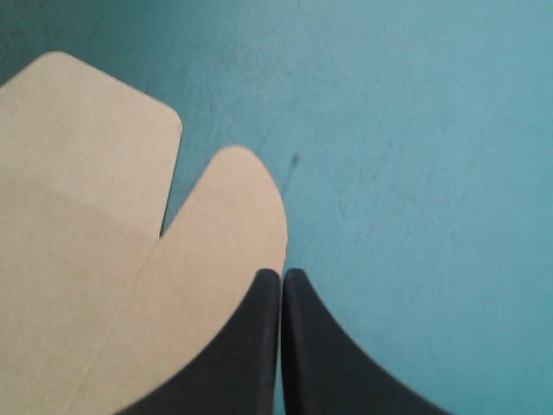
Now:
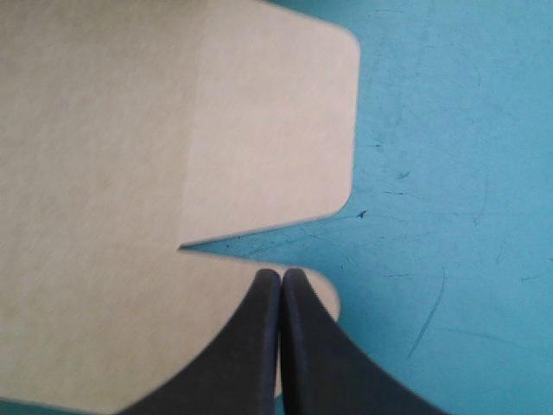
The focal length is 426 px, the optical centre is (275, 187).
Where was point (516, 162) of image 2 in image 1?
hidden
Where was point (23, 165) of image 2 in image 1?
out of view
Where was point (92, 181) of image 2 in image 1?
out of view
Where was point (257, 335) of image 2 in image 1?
on the gripper
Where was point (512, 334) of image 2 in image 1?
out of view
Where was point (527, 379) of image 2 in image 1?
out of view
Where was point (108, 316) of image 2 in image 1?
out of view
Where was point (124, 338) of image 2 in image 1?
out of view
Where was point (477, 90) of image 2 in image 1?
hidden
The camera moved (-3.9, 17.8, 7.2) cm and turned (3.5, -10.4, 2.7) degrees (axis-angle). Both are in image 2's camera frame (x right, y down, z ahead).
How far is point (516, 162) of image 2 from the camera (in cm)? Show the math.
Same point in image 1: hidden, so can't triangulate
Depth by eye ≈ 24.3 cm
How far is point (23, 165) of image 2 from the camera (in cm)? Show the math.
Same point in image 1: out of view, so can't triangulate
Depth by eye ≈ 26.8 cm
